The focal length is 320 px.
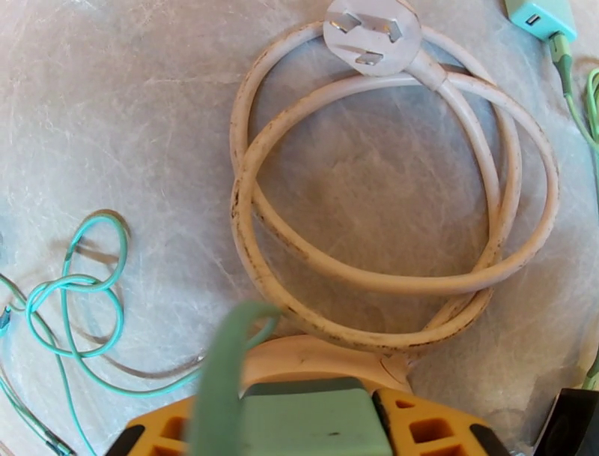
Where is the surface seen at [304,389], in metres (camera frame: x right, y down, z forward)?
(0.000, 0.040, 0.077)

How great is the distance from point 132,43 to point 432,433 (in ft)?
0.664

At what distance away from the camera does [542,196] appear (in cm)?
11.6

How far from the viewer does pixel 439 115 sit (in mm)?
116

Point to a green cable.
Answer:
(224, 375)

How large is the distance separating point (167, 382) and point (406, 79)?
0.587 feet

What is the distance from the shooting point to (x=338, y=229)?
0.124 meters

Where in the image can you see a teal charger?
(540, 16)

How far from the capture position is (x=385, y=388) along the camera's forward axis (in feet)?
0.278

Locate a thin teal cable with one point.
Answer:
(75, 282)

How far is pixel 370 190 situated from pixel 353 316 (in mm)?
52

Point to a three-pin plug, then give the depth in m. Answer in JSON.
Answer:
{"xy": [371, 34], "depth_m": 0.080}

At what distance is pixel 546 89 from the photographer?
0.108 meters

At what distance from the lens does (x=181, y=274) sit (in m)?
0.131

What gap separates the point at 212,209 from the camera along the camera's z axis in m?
0.126

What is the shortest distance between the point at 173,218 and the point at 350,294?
0.081m

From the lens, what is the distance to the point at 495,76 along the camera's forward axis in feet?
0.363

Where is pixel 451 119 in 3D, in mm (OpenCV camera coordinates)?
(63, -51, 116)
